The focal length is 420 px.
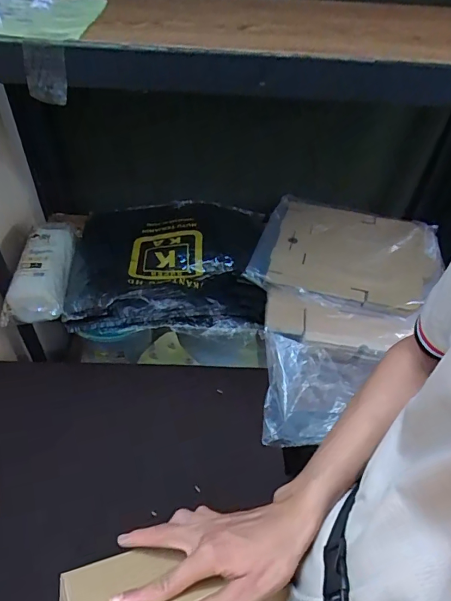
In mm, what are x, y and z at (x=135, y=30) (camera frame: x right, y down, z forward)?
(-118, -357, 557)

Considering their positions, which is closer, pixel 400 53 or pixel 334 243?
pixel 400 53

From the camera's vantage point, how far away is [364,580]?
32.8 centimetres

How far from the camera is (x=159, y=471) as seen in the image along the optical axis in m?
0.712

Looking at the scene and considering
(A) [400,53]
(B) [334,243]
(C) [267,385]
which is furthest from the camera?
(B) [334,243]

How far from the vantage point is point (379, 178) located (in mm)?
961

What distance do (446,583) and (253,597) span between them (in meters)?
0.172

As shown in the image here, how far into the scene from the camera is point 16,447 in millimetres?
668

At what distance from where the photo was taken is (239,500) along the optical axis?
70.9 centimetres

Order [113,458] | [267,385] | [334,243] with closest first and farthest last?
[113,458] < [267,385] < [334,243]

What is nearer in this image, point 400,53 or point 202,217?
point 400,53

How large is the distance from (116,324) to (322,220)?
1.608 ft

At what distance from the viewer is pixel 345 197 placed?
0.973m

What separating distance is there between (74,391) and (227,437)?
0.919 feet

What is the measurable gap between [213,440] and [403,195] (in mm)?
684

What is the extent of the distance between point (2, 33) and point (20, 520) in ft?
2.161

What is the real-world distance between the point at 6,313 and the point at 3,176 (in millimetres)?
314

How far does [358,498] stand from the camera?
0.394 m

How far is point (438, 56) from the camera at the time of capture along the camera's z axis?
51.9cm

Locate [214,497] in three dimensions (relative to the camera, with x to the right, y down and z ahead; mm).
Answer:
(-19, 332, 707)

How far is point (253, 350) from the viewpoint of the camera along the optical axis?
4.023 ft

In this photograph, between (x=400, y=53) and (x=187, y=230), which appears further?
(x=187, y=230)

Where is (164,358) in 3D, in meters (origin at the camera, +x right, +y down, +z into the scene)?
(-0.166, 0.159, 1.150)
